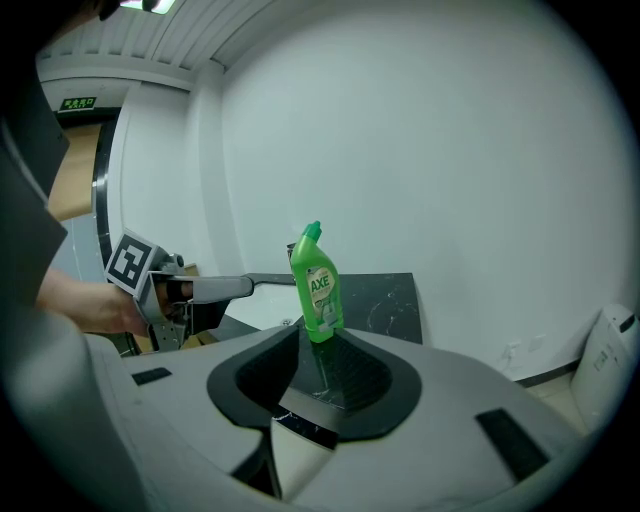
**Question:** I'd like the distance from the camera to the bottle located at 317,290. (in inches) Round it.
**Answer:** 10 inches

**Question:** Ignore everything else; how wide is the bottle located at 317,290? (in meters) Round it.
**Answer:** 0.08 meters

